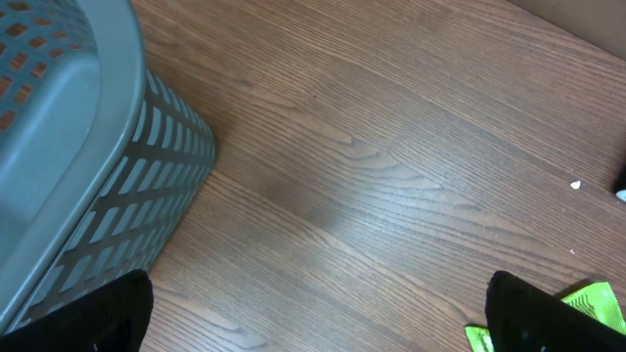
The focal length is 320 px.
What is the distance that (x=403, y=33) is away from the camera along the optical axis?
412mm

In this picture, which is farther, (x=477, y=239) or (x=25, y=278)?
(x=477, y=239)

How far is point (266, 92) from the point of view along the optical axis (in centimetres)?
41.4

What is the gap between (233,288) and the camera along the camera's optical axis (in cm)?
40.9

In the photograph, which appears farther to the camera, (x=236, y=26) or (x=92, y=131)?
(x=236, y=26)

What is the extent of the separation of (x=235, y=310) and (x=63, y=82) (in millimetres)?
362

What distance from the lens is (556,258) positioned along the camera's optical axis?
40.0 centimetres

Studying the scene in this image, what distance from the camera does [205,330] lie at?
1.344 feet

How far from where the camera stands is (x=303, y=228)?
40.9 centimetres

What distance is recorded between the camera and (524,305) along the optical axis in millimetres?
77

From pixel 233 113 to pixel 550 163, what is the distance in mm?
413

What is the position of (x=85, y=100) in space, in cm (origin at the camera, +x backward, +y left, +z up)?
(-39.7, 29.0, 9.7)

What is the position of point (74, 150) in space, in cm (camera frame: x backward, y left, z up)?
(-39.6, 30.2, 3.4)

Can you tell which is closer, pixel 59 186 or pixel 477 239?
pixel 59 186

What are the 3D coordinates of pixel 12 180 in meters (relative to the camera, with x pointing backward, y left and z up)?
(-0.398, 0.383, -0.004)

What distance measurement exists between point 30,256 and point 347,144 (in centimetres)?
32.5

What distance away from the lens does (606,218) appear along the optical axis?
399 mm

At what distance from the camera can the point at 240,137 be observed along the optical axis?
0.413 meters

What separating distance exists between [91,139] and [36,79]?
1.103ft

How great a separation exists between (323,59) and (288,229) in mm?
226

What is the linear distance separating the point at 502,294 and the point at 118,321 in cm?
10.0
